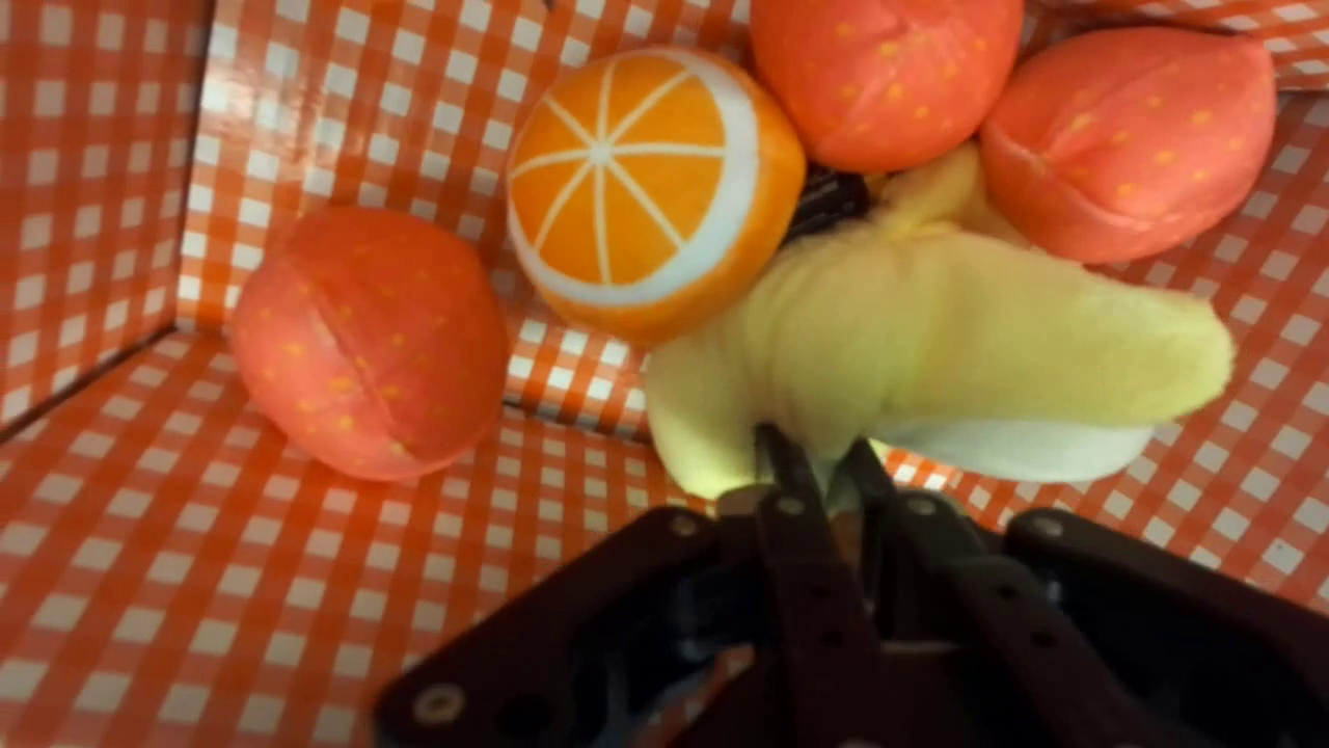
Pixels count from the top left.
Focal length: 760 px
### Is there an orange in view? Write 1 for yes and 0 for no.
1

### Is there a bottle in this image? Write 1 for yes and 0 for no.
0

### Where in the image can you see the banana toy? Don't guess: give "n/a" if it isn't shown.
966,334

